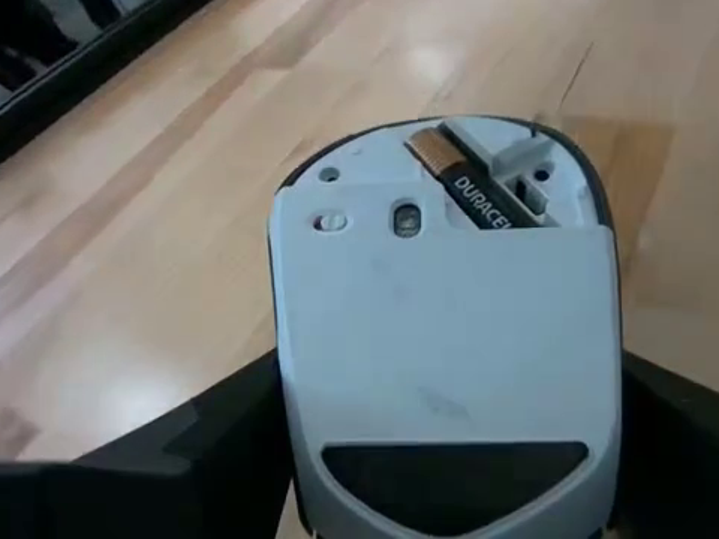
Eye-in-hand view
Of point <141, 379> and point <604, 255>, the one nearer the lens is point <604, 255>.
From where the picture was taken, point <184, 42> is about 33 centimeters away.
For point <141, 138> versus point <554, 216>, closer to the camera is point <554, 216>.
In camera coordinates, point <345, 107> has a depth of 22 centimeters.
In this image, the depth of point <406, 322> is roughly 8 centimeters.
